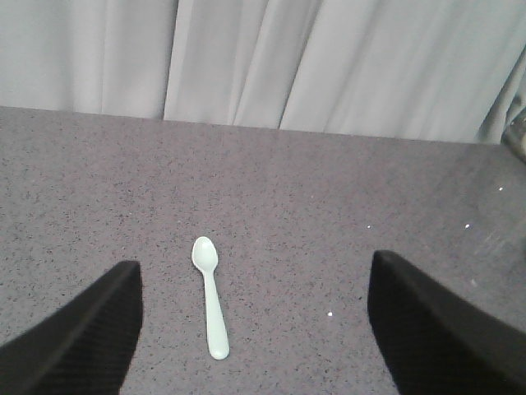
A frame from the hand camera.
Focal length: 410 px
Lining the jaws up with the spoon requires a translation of 4.3 cm left and 23.1 cm down.
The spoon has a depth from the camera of 46.8 cm.
